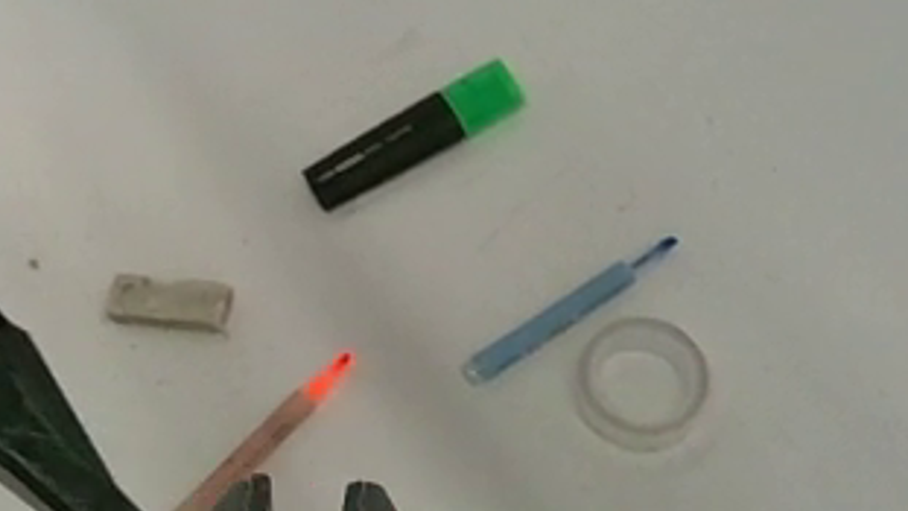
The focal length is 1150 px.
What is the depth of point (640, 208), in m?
0.498
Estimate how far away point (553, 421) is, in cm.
46.6
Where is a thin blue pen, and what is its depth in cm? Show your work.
Location: (620, 275)
Opposite edges: (469, 376), (675, 239)
Span in pixels = √((675 − 469)² + (376 − 239)²) = 247 px
Real span ≈ 10.7 cm
Depth = focal length × real span / span in pixels = 1150 × 10.7 / 247 = 49.8 cm
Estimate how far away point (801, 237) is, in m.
0.479
